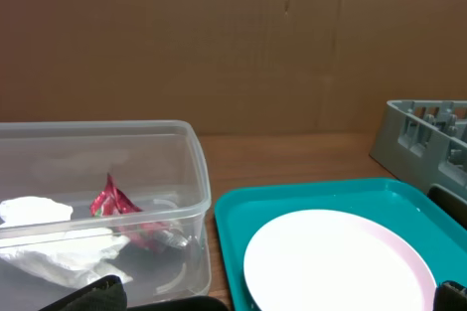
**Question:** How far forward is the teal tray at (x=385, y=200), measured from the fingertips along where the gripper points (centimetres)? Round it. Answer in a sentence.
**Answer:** Counting only the direction the gripper points, the teal tray at (x=385, y=200) is ahead of the jaw tips by 34 centimetres.

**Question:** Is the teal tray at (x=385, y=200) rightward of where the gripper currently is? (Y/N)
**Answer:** Y

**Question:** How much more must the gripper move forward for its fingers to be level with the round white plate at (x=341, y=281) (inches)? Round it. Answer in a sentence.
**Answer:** The approach depth from the fingertips to the round white plate at (x=341, y=281) is about 7 inches.

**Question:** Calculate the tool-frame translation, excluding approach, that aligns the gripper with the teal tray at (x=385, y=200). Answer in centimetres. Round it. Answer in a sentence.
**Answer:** The sideways and vertical offset from the gripper's axis to the teal tray at (x=385, y=200) is 15 centimetres to the right and 16 centimetres down.

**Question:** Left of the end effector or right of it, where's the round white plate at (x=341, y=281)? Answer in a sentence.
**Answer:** Horizontally, the round white plate at (x=341, y=281) is offset from the gripper to the right.

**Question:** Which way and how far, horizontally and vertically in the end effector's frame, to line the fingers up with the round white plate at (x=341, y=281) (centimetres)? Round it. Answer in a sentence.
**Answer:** The sideways and vertical offset from the gripper's axis to the round white plate at (x=341, y=281) is 6 centimetres to the right and 16 centimetres down.

